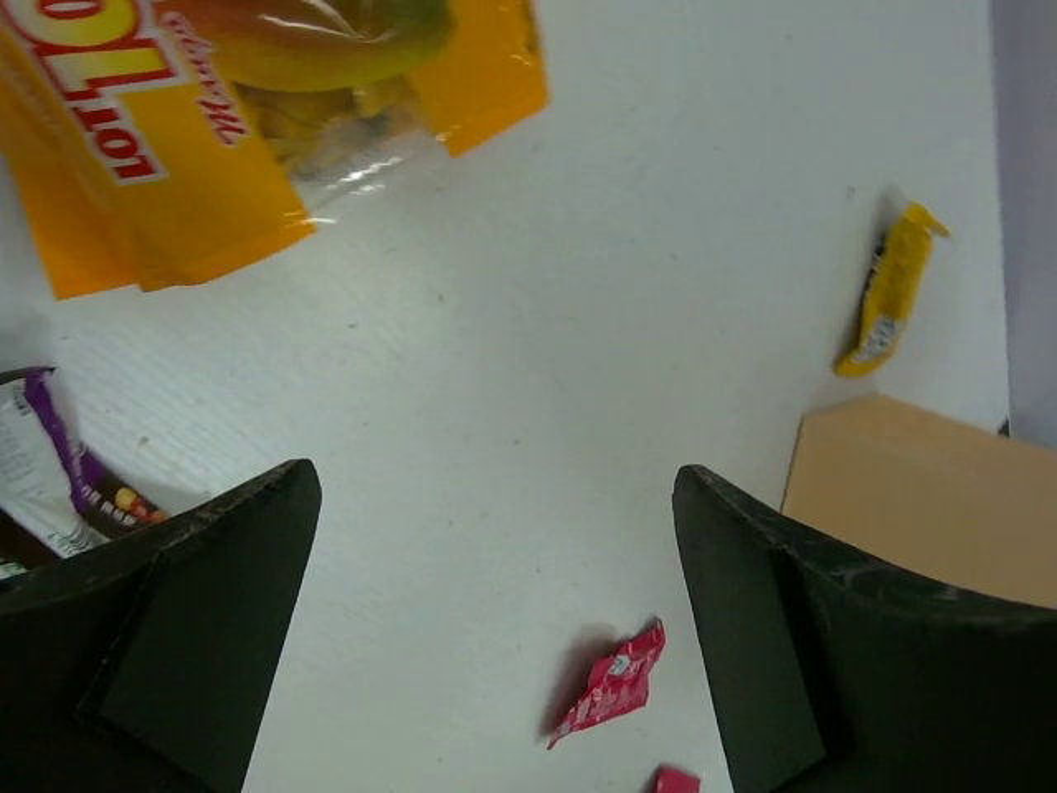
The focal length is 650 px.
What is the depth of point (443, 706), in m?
0.395
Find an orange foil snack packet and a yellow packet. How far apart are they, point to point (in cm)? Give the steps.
Orange foil snack packet: pixel (174, 131), depth ≈ 16.5 cm
Yellow packet: pixel (894, 284), depth ≈ 46.6 cm
Difference in the image plane ≈ 36.2 cm
Depth difference = 46.6 − 16.5 = 30.1 cm
Straight-line distance = √(difference in the image plane² + depth difference²) = √(36.2² + 30.1²) = 47.1 cm
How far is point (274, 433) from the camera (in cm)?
27.8
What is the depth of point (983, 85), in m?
0.481
